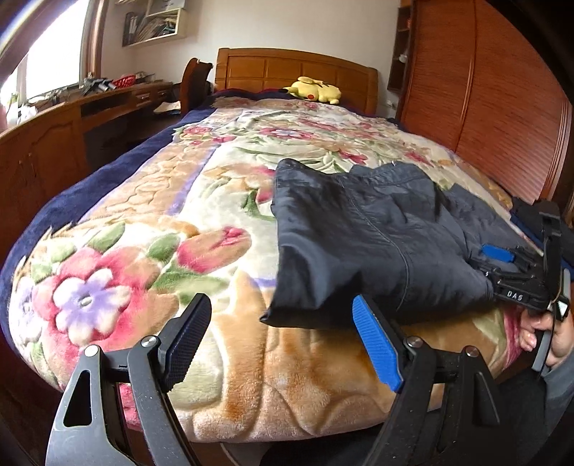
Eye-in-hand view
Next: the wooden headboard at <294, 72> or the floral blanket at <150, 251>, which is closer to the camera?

The floral blanket

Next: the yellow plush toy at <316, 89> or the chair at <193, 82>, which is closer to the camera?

The chair

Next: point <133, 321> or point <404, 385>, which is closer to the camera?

Point <404, 385>

